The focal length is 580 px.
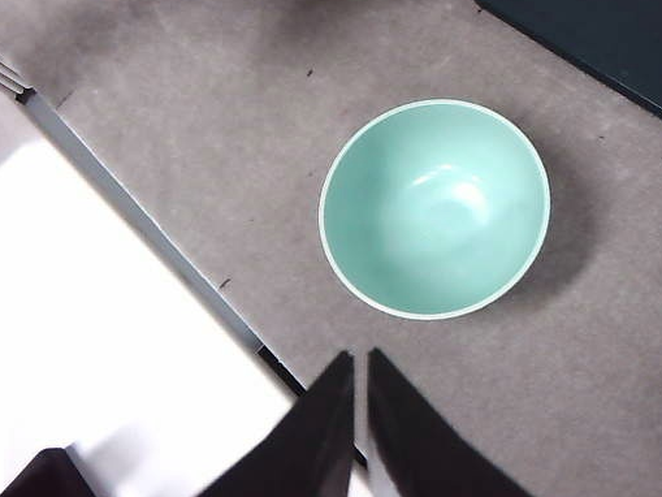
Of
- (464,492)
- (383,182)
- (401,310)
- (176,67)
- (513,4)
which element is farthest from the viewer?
(176,67)

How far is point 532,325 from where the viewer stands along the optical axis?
0.321 metres

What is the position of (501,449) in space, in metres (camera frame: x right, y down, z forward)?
(0.090, 0.106, 0.310)

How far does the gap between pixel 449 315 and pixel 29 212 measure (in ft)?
1.136

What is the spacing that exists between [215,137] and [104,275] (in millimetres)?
124

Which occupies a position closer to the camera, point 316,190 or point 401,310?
point 401,310

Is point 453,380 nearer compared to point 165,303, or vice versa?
point 453,380

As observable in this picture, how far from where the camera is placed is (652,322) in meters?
0.301

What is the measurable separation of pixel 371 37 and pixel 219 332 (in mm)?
225

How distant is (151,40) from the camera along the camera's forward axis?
0.468 m

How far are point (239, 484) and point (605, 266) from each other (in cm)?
28.9

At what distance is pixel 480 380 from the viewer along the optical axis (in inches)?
12.72

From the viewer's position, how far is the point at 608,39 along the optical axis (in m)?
0.343

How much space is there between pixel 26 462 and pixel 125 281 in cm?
13.2

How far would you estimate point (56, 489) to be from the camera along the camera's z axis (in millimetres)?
372

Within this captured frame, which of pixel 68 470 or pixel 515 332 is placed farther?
pixel 68 470

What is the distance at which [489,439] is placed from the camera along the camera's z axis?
31.3 centimetres

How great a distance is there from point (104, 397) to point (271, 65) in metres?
0.254

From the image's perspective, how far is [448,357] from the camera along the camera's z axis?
333 mm

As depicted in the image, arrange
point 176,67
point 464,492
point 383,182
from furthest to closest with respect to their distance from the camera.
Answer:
point 176,67, point 383,182, point 464,492

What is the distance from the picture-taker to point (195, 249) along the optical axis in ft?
1.328

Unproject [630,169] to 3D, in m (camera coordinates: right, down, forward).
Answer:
(0.169, -0.044, 0.324)

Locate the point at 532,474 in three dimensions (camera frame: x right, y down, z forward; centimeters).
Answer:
(10.4, 11.6, 30.2)
